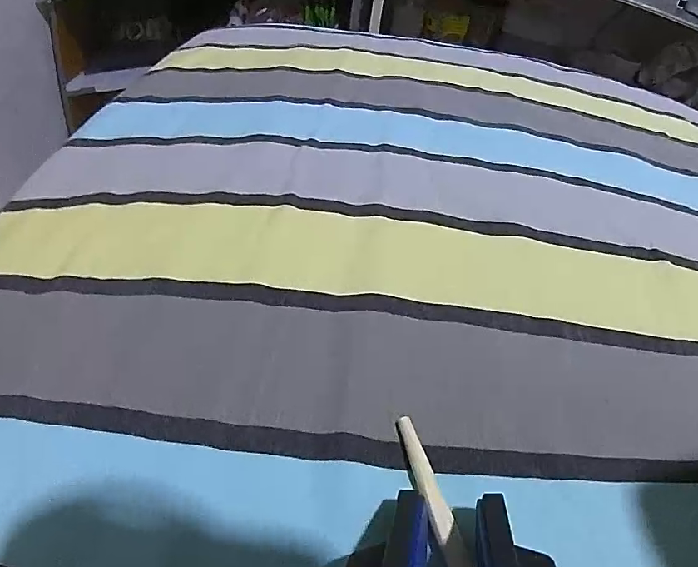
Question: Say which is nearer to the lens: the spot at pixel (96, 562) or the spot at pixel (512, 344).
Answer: spot at pixel (96, 562)

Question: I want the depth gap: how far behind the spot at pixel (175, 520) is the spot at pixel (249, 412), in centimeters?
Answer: 2.3

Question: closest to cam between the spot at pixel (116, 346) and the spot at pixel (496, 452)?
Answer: spot at pixel (496, 452)

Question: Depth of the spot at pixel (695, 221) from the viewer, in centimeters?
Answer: 22.4

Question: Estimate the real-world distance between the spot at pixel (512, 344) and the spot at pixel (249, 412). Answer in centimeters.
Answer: 8.4

